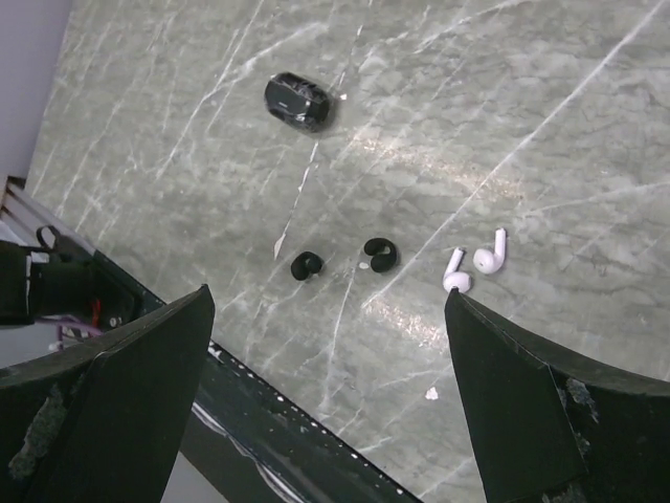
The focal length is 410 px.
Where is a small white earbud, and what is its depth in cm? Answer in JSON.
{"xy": [487, 262], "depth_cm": 27.0}
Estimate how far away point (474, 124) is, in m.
0.29
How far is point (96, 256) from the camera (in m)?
0.51
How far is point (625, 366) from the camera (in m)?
0.24
